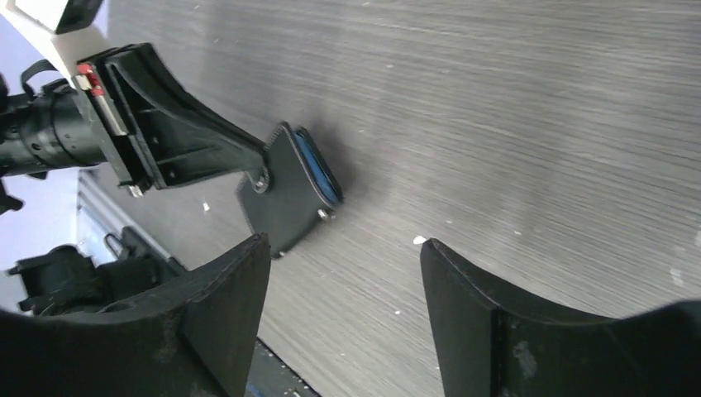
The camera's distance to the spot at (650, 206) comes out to 18.4 cm.
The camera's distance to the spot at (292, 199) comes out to 27.6 cm.
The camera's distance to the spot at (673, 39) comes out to 17.3 cm.
